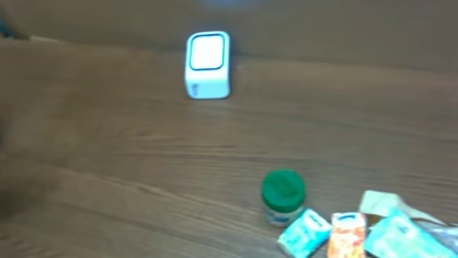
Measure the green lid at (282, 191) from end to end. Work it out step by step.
Physical size: about 6.2 cm
Opposite edges: (262, 191), (305, 191)
Size in the image = 305 - 262 = 43 px
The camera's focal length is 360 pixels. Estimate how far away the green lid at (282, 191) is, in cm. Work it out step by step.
Depth = focal length * physical size / size in the image = 360 * 6.2 / 43 = 51.9 cm
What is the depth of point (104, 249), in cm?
62.5
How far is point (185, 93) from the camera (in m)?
0.798
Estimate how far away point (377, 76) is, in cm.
72.1
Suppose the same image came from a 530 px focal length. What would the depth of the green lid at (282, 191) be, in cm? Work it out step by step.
Depth = focal length * physical size / size in the image = 530 * 6.2 / 43 = 76.4 cm
